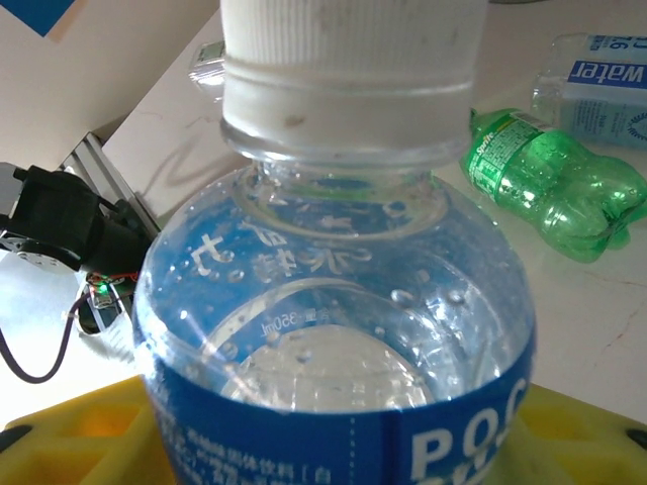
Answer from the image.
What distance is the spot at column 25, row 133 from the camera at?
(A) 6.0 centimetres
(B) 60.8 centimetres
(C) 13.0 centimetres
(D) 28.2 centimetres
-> B
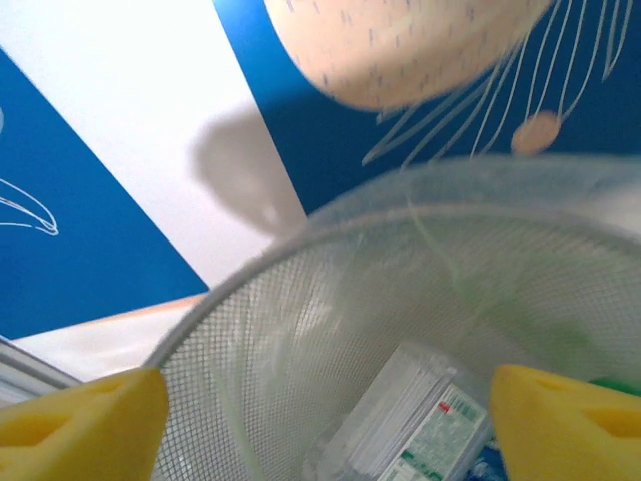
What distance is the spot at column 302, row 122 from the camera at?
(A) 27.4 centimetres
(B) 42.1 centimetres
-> A
